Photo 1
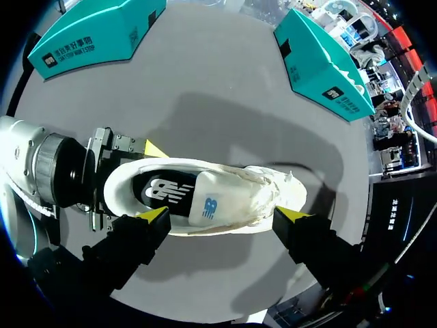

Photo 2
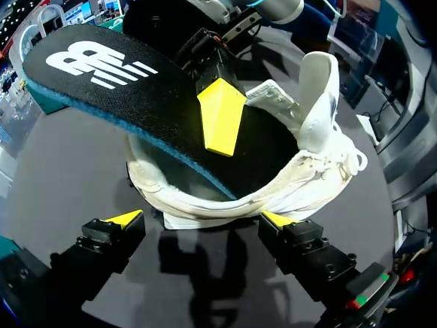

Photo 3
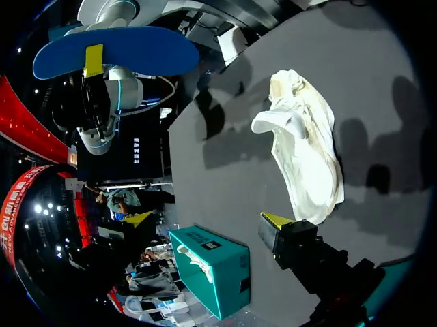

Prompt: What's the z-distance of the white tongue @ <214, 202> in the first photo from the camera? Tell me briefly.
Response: Roughly 0.139 meters from the viewpoint.

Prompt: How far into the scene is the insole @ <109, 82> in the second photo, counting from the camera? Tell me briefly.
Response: I'd say 0.050 meters.

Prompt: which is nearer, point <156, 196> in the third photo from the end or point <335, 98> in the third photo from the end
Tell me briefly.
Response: The nearer one is point <156, 196> in the third photo from the end.

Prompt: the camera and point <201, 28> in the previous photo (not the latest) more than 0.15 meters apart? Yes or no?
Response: no

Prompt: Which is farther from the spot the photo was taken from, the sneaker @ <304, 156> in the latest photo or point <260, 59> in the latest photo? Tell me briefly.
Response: point <260, 59> in the latest photo

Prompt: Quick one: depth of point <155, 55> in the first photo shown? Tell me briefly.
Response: Its depth is about 0.231 meters.

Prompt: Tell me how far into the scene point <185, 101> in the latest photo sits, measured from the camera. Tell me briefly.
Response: 2.564 meters from the camera.

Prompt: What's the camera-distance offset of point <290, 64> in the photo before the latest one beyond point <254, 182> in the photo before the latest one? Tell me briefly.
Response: Something like 0.263 meters.

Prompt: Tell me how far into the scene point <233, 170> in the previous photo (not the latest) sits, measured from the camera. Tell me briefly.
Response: Roughly 0.098 meters from the viewpoint.

